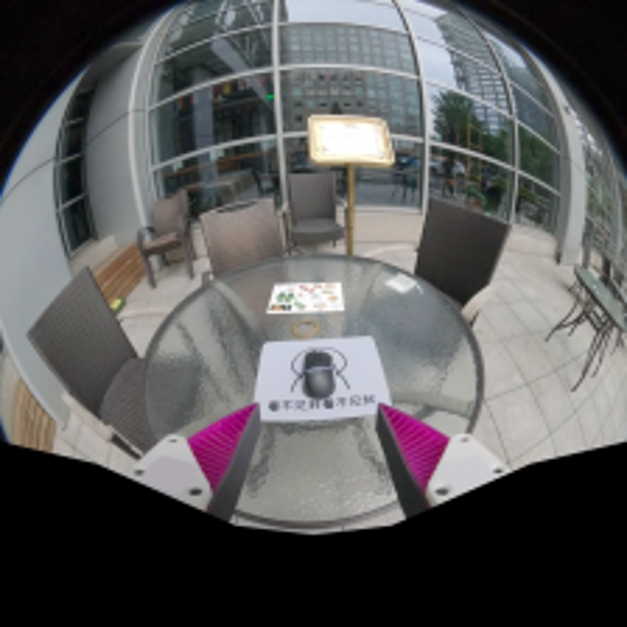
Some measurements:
[request] What margin of depth does pixel (331, 233) have over pixel (208, 236)?
[reply] 0.905 m
[request] What margin of depth does pixel (454, 144) have over pixel (270, 340)?
[reply] 1.678 m
[request] What margin of depth does pixel (188, 314) have over pixel (197, 401)?
[reply] 0.245 m
[request] what is distance of pixel (412, 317) to the camera
[reply] 0.633 m
